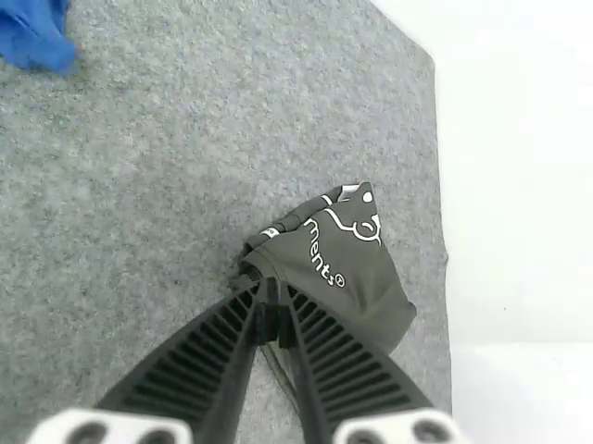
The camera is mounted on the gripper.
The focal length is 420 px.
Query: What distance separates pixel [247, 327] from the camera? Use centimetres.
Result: 11.1 cm from the camera.
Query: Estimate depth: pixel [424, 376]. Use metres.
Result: Its depth is about 0.429 m.
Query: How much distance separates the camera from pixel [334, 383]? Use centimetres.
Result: 9.0 cm or so.
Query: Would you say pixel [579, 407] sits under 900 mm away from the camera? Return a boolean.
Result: true
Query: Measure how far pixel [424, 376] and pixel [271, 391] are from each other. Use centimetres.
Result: They're about 19.5 cm apart.
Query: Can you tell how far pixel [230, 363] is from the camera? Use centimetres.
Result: Roughly 9.5 cm.
